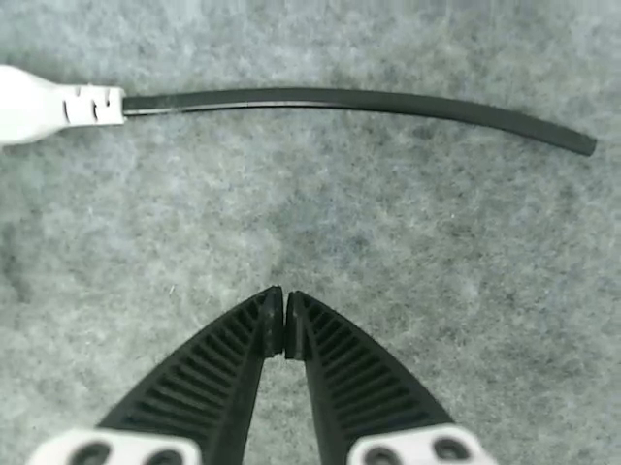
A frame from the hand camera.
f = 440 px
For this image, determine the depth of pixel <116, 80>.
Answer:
The camera is 12.2 centimeters from pixel <116, 80>.
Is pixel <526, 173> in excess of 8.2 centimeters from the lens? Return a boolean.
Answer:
true
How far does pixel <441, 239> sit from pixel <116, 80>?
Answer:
10.2 centimeters or so.
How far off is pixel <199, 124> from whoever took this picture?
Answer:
Somewhere near 12.4 centimeters.
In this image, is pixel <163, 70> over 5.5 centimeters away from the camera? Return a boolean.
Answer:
true
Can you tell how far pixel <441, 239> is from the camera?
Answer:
12.9 centimeters, roughly.
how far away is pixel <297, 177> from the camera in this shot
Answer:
I'd say 12.6 centimeters.
